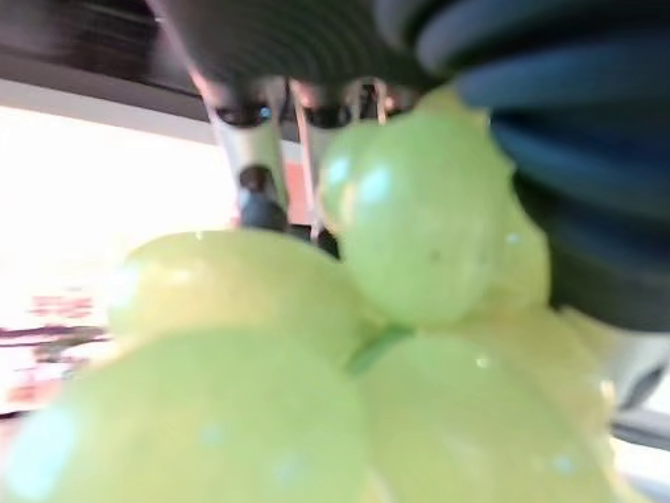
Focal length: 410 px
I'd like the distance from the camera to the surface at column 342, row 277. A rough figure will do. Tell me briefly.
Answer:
Depth: 66 millimeters.
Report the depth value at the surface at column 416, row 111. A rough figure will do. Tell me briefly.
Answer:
About 85 millimeters from the camera.
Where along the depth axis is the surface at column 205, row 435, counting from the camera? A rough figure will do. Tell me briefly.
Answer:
Roughly 82 millimeters.
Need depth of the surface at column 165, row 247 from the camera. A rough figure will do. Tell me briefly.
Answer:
Depth: 76 millimeters.
